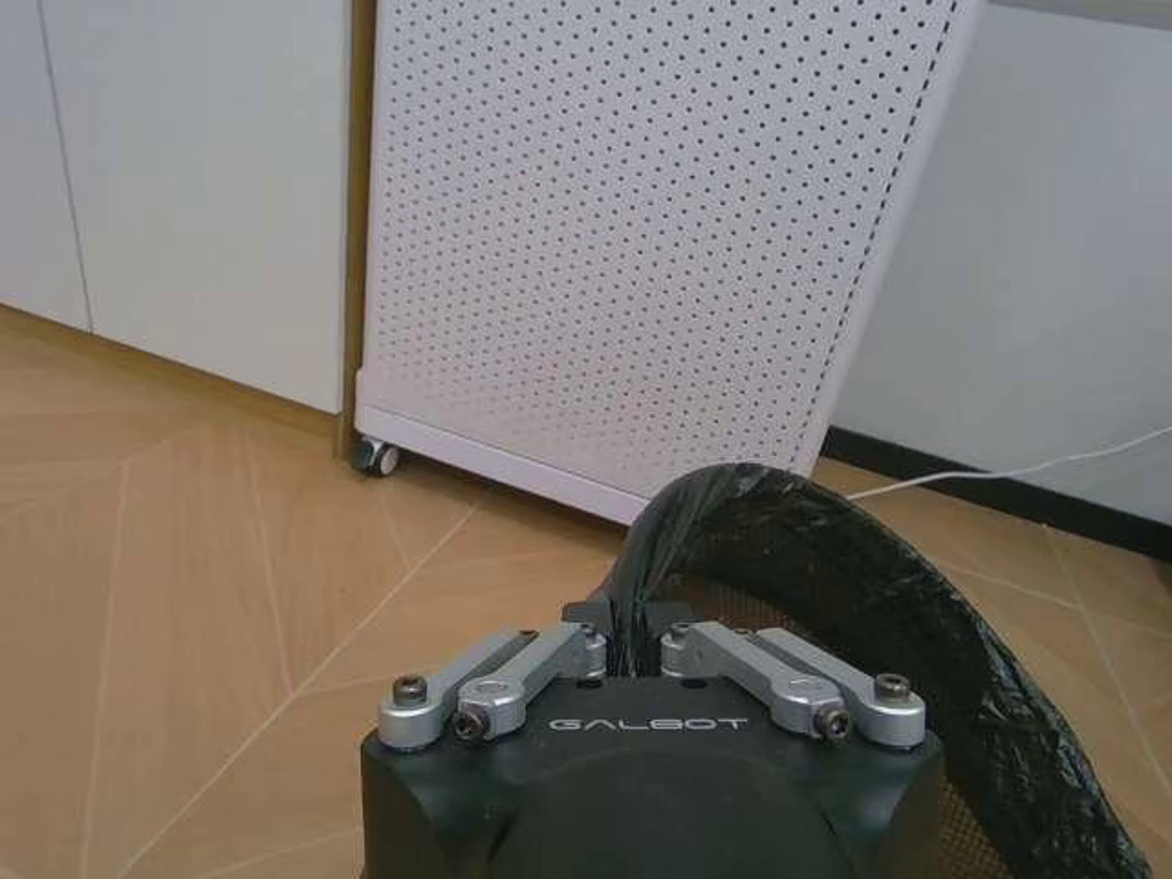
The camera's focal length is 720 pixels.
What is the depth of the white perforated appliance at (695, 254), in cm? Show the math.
Real span ≈ 54.2 cm
Edge pixels: (370, 236), (884, 265)
Apparent span = sqrt((884 - 370)^2 + (265 - 236)^2) = 515 px
Depth = focal length * real span / apparent span = 720 * 54.2 / 515 = 75.8 cm
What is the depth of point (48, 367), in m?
1.04
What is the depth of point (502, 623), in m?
0.75
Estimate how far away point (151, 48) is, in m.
0.79
